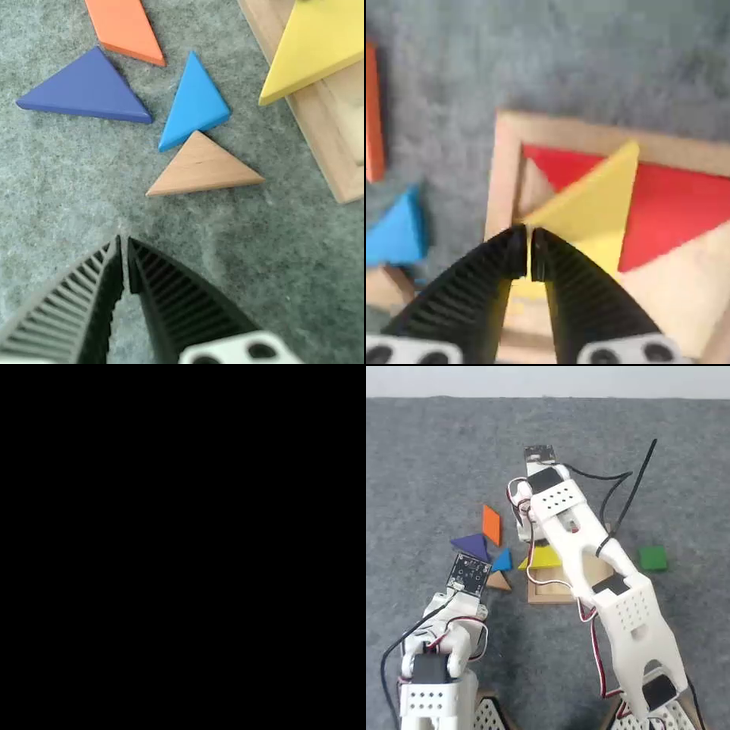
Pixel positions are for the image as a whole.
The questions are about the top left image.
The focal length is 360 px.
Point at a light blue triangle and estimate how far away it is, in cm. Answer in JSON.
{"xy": [196, 102], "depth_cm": 15.2}
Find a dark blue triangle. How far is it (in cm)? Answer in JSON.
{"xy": [88, 86], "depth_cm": 16.0}
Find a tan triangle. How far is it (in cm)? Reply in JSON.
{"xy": [204, 168], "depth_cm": 14.4}
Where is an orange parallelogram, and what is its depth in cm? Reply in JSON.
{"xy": [124, 27], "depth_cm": 16.8}
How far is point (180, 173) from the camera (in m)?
0.145
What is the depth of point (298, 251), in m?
0.140
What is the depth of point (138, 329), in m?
0.145
